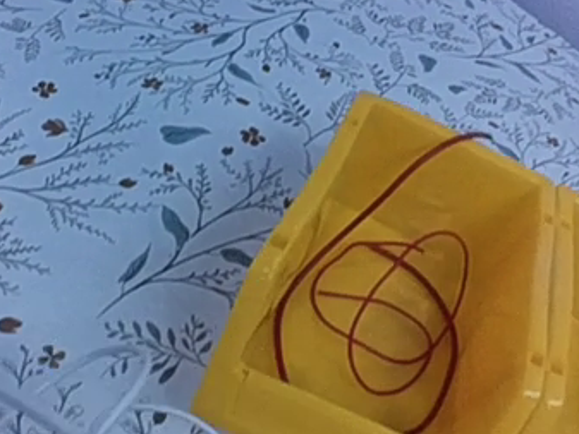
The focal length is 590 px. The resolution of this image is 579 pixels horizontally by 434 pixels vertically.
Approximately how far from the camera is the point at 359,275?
0.32m

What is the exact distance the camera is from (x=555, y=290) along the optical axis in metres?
0.24

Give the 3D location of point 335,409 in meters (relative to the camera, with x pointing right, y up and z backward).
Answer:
(0.019, -0.074, -0.218)

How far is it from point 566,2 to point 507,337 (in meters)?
0.61

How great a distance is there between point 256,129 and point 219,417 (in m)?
0.21

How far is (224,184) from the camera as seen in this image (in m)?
0.34

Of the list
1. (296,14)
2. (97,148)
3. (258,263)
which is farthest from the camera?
(296,14)

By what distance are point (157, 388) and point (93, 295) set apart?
5.7cm

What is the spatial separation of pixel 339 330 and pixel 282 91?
203mm

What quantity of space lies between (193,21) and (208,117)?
123 mm

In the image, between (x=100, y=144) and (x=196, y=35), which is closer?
(x=100, y=144)

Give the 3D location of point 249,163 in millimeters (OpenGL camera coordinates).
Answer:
(-24, 33, -361)

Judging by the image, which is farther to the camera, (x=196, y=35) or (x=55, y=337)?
(x=196, y=35)

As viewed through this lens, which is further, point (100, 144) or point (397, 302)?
point (100, 144)

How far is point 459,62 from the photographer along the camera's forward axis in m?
0.53

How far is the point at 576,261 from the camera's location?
312 millimetres

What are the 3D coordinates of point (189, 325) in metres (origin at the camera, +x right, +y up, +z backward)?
(-0.047, -0.052, -0.276)

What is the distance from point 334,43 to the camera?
489mm

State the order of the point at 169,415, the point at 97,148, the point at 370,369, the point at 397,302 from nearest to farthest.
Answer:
the point at 169,415
the point at 370,369
the point at 397,302
the point at 97,148

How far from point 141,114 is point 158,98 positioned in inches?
0.81

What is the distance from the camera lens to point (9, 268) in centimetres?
26.7

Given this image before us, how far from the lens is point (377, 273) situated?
1.062ft

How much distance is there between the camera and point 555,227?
0.27 meters
